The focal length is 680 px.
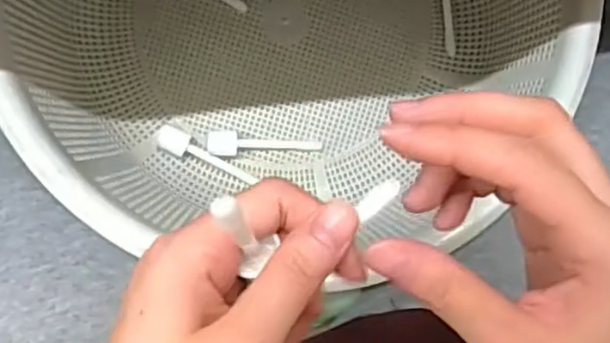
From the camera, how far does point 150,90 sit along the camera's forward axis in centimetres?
49.8

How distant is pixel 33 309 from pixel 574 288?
26.5 cm

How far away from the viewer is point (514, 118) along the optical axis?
0.724 ft

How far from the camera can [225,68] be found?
0.506 meters

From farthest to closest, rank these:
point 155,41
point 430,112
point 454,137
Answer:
point 155,41 > point 430,112 > point 454,137

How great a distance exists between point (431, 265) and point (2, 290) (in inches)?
9.58

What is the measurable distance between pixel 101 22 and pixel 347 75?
0.178m

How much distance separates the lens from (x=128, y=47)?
0.492 m

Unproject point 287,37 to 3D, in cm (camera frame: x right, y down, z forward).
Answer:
(-1.2, -9.8, 50.5)

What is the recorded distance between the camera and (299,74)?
1.668 ft

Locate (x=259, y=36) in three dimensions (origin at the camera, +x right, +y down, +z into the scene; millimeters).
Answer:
(-33, -98, 503)

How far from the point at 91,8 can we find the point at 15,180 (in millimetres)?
147

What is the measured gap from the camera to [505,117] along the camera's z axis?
221mm

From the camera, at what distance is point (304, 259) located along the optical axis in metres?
0.217

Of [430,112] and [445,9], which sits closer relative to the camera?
[430,112]

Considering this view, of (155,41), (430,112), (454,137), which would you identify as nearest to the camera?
(454,137)

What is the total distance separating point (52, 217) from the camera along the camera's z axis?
37.8cm

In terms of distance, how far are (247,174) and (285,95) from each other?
0.067m

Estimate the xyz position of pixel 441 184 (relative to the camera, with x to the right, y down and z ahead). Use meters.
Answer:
(0.050, 0.005, 0.245)

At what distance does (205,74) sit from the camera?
0.505 metres

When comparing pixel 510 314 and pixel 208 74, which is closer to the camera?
pixel 510 314

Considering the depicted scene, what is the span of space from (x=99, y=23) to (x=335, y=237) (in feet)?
1.067

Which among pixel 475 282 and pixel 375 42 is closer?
pixel 475 282
